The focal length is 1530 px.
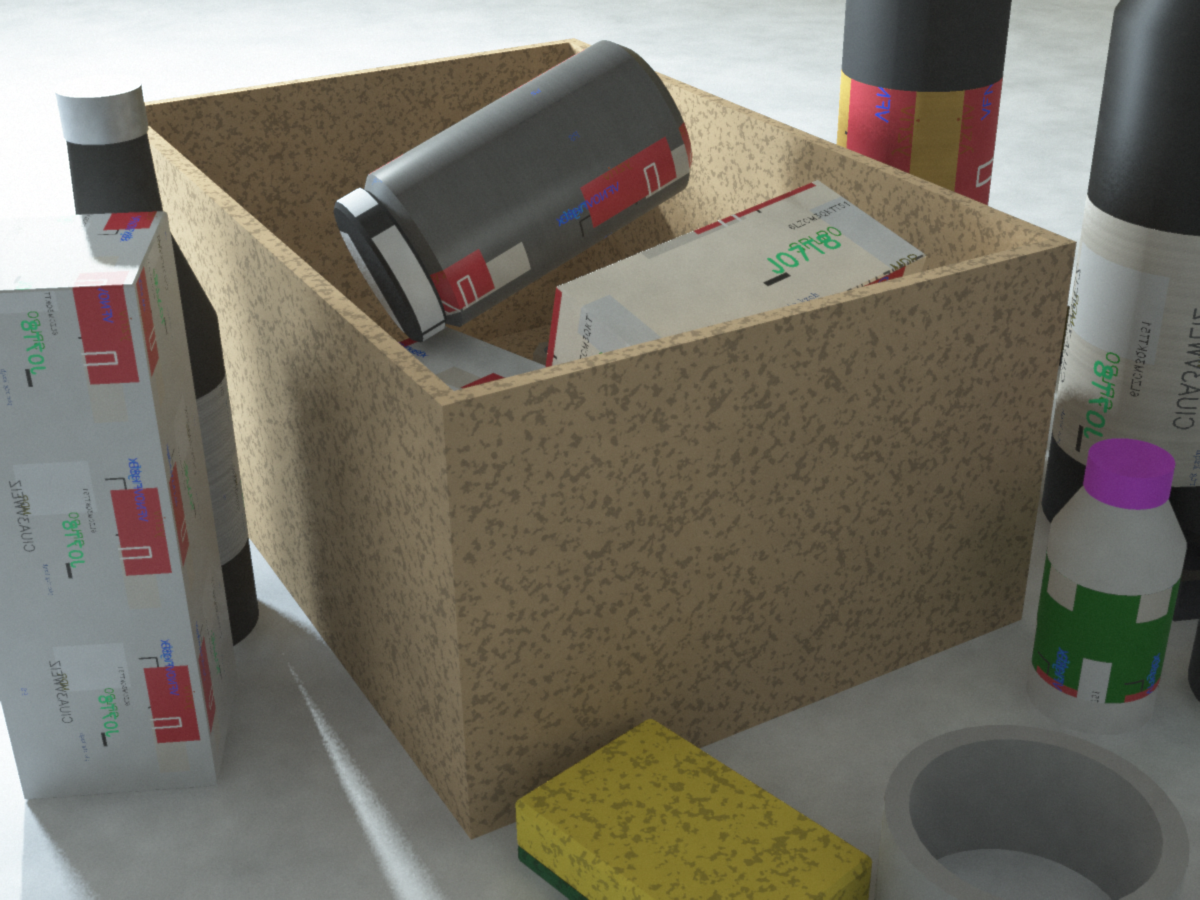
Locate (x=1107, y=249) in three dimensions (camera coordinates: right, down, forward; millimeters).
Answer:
(213, -84, 642)

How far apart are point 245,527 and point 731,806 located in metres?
0.244

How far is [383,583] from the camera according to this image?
54.8 cm

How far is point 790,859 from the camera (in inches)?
19.17

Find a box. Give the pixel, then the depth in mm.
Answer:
(105,517), 503 mm

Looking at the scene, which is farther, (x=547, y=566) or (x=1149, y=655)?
(x=1149, y=655)

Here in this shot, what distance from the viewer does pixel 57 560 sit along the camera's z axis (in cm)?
50.9

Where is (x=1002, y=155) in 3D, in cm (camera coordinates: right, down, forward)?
(32.0, -23.4, 121.3)

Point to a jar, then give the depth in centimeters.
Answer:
(516,189), 63.2 centimeters

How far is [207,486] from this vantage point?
0.574 metres

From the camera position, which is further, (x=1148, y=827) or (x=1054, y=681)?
(x=1054, y=681)

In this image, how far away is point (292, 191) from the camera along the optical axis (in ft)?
2.630

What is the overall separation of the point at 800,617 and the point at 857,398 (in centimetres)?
8.9

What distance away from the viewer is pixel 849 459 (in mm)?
553

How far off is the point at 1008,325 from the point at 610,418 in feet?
0.565

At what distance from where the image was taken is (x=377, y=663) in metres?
0.580

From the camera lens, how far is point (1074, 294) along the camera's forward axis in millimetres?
676

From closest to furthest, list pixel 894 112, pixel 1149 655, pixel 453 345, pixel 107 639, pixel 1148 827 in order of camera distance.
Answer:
pixel 1148 827 < pixel 107 639 < pixel 1149 655 < pixel 453 345 < pixel 894 112

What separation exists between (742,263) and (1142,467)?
0.532ft
